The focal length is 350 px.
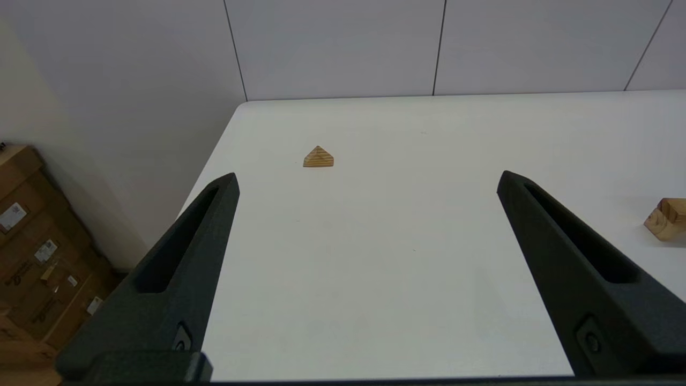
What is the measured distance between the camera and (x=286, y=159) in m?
0.563

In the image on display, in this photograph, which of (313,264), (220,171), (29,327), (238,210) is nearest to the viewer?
(313,264)

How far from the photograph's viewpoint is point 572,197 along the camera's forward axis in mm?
479

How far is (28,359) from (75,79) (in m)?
0.879

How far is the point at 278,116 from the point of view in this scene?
675mm

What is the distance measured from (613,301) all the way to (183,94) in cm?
81.3

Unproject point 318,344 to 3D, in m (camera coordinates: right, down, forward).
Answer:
(-0.028, 0.140, 0.329)

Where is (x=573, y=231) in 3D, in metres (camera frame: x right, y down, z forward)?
(0.059, 0.009, 0.090)

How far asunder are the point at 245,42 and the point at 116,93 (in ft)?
1.032

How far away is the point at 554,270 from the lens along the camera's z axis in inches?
3.54

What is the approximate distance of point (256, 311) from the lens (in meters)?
0.356

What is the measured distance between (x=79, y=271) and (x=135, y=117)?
636 mm

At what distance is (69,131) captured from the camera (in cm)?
86.6

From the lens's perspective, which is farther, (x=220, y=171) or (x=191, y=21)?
(x=191, y=21)

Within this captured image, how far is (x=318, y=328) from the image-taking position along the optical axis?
1.119 feet

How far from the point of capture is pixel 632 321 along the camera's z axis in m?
0.065

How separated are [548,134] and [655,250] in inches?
10.44

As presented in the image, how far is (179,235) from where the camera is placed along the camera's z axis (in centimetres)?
9.0

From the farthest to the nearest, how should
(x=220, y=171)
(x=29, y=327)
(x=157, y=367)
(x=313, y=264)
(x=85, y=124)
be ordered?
(x=29, y=327) → (x=85, y=124) → (x=220, y=171) → (x=313, y=264) → (x=157, y=367)

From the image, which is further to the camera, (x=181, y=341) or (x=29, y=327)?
(x=29, y=327)

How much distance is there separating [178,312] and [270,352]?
11.05 inches

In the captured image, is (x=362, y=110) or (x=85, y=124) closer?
(x=362, y=110)

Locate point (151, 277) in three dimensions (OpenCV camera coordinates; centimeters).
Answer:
(-4.5, 1.9, 7.9)
